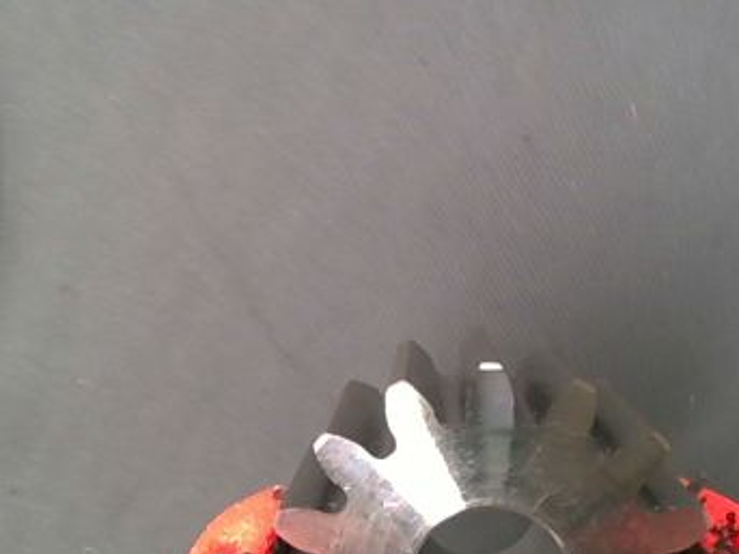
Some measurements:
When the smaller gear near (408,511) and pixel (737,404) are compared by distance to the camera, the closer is the smaller gear near (408,511).
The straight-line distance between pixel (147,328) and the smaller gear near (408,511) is 11.1cm.
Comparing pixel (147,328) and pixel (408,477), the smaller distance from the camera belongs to pixel (408,477).
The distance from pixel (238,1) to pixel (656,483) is 12.8cm.
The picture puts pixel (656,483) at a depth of 7.7cm.
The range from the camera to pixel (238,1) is 16.7cm.
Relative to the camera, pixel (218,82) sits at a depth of 16.8cm.
